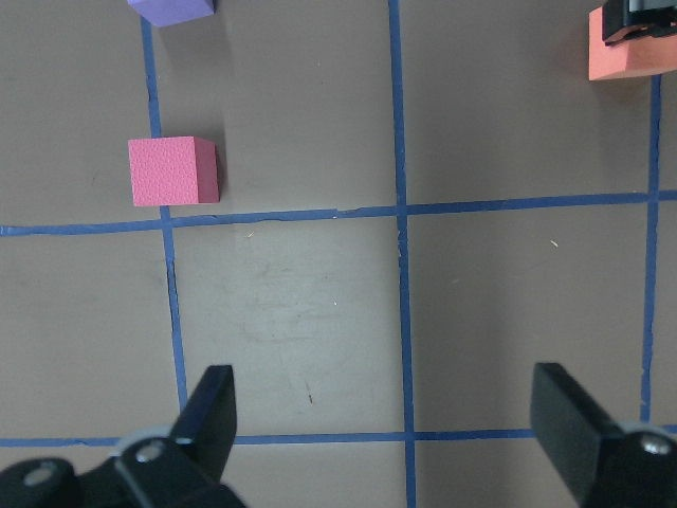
**Question:** Counting pixel columns from the left edge, does the orange block at column 647, row 55 sit in a lower-numbered column than the purple block at column 163, row 18?
**Answer:** no

**Question:** Someone behind the camera is looking at the orange block at column 647, row 55. Which way should they turn their head to see the pinkish-red block at column 172, row 168, right or left?
**Answer:** left

**Question:** Which side of the photo, top or bottom, should a crop start from so that the pinkish-red block at column 172, row 168 disappears before the purple block at column 163, row 18?
**Answer:** bottom

